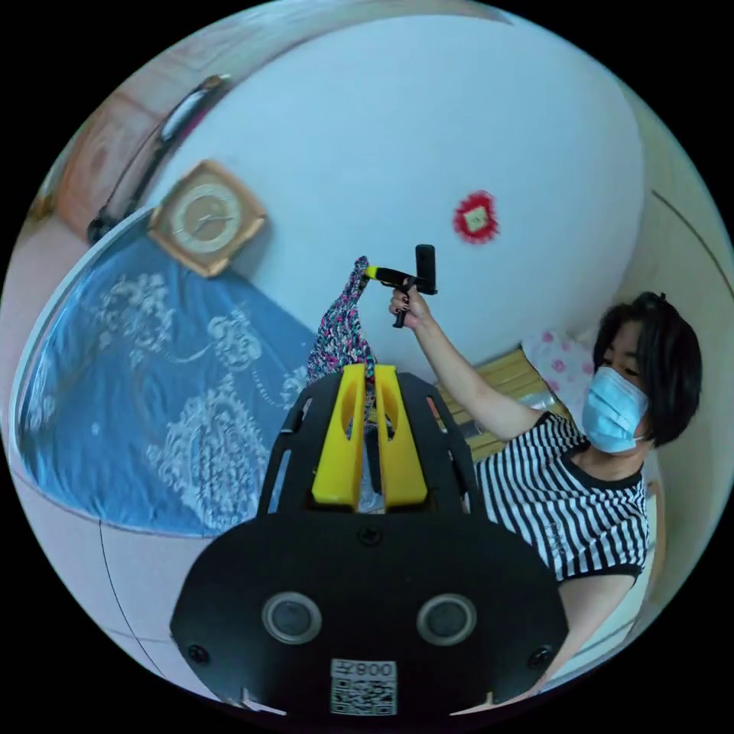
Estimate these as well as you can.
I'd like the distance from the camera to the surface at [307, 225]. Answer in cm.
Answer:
92.8cm
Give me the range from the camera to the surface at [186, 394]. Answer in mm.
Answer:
636mm
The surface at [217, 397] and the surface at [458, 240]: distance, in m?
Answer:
1.555m
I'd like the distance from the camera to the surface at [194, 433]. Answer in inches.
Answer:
24.1in
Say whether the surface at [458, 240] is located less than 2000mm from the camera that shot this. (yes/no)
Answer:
yes
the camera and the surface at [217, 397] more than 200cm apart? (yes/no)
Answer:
no
